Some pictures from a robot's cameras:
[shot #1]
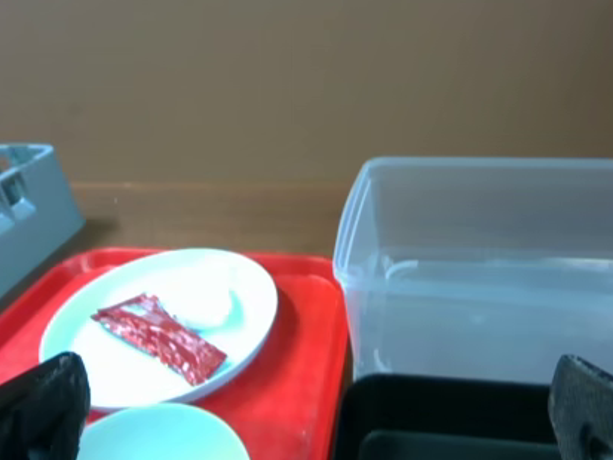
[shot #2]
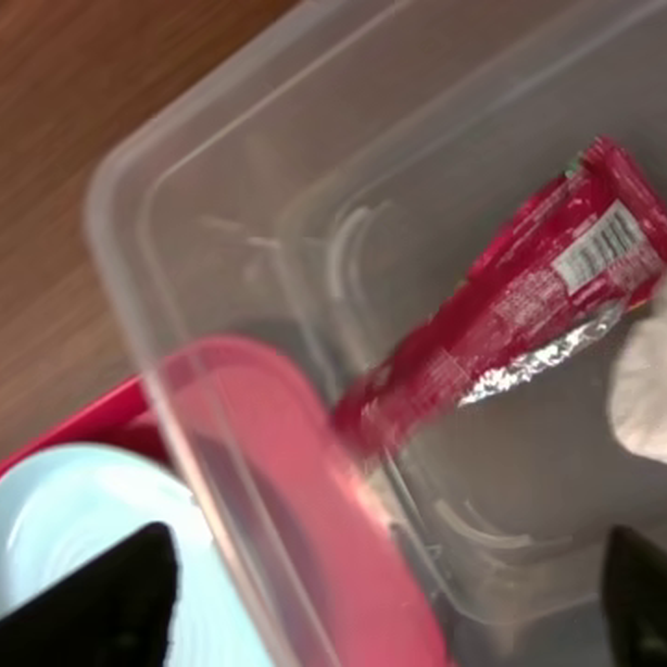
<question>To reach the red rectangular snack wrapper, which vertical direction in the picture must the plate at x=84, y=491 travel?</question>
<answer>Up.</answer>
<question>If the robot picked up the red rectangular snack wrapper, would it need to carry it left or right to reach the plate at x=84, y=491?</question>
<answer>Left.</answer>
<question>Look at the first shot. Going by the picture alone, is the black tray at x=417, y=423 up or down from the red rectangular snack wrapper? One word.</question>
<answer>Down.</answer>
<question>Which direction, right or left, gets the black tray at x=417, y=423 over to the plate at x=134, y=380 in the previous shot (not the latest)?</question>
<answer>Left.</answer>
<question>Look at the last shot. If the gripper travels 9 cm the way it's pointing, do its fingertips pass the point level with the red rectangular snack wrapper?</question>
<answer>Nope.</answer>
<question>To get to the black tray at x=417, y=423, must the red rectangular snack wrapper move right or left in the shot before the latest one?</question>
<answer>Right.</answer>
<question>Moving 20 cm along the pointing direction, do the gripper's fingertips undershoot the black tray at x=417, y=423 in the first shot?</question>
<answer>Nope.</answer>
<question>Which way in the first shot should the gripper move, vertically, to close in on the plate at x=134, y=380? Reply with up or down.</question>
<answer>Down.</answer>
